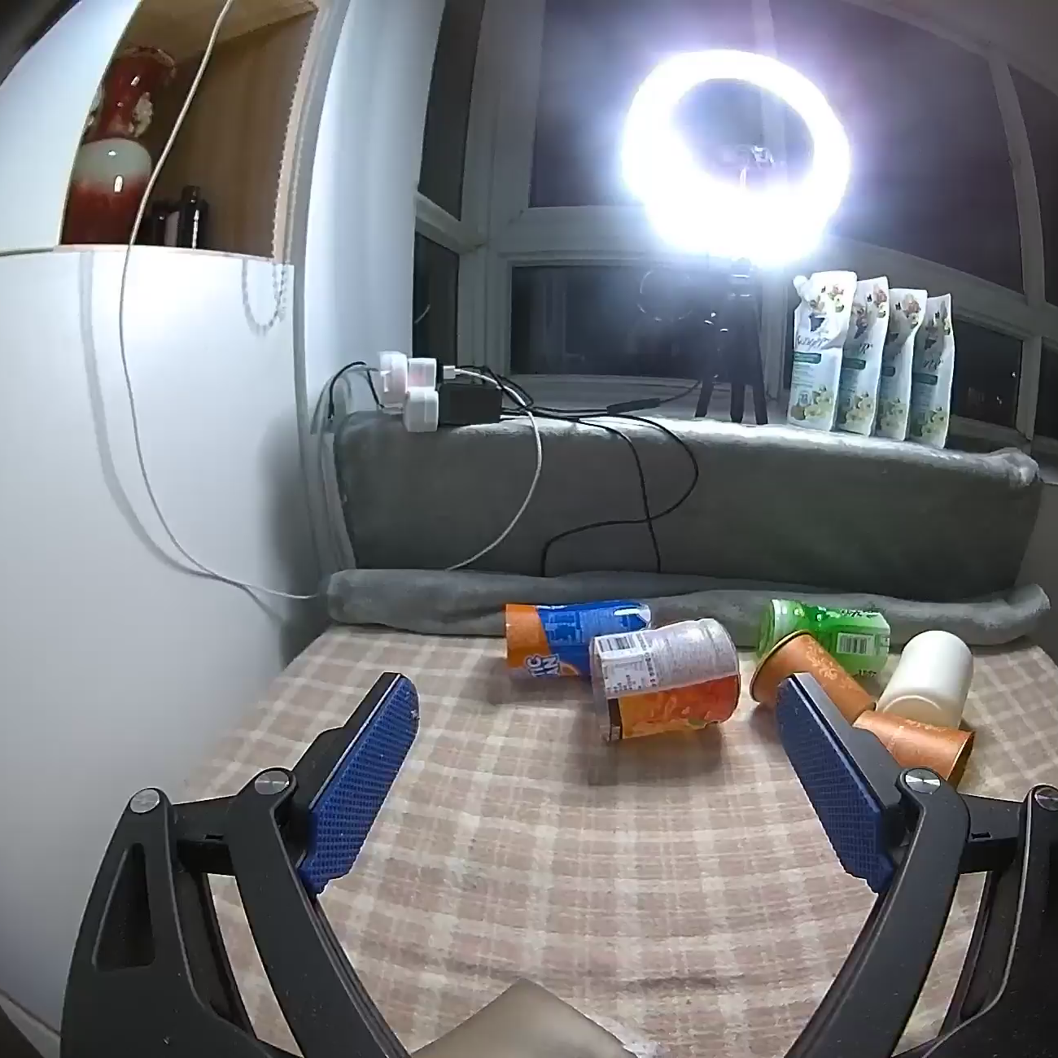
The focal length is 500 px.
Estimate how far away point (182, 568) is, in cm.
31.5
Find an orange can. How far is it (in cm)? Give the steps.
Pixel: (671, 677)
Endpoints: (594, 691), (738, 667)
Span in pixels = √((738 − 594)² + (691 − 667)²) = 146 px
Physical span ≈ 10.0 cm
Distance from the camera = focal length × physical span ÷ span in pixels = 500 × 10.0 ÷ 146 = 34.2 cm
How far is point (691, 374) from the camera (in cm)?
120.7
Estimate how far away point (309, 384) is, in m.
0.477
